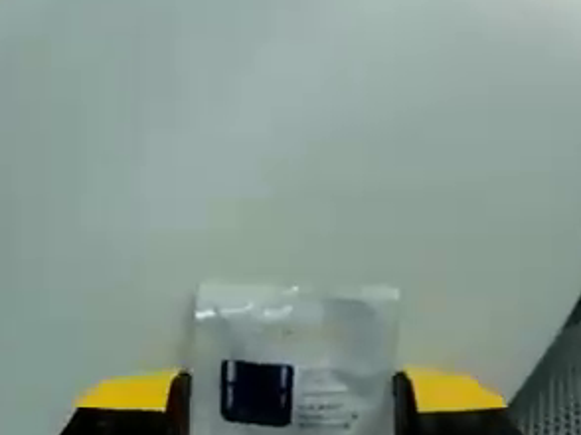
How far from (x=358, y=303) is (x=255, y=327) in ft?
0.107

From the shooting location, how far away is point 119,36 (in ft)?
0.496

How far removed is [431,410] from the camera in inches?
3.21

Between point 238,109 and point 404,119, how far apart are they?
2.31 inches

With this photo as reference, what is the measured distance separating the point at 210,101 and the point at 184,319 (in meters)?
0.075

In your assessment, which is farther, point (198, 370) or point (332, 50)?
point (332, 50)

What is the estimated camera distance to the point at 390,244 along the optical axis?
0.132 meters

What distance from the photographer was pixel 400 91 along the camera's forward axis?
5.66 inches

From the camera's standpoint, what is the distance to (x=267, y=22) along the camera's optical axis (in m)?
0.151

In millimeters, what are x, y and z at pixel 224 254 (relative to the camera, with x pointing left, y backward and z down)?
(21, -132, 12)

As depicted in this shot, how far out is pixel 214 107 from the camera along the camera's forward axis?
5.63 inches

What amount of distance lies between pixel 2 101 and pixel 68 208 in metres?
0.066

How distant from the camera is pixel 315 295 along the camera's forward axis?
129 millimetres

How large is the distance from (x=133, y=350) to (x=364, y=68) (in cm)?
12.8

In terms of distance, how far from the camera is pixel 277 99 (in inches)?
5.65

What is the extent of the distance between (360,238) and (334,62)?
6.5 centimetres

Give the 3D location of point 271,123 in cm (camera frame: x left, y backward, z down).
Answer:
(0.7, -14.2, -3.2)

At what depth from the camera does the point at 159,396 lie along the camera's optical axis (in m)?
0.092

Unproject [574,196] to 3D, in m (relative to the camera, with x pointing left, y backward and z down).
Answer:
(-0.109, -0.134, -0.006)

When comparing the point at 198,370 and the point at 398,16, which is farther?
the point at 398,16
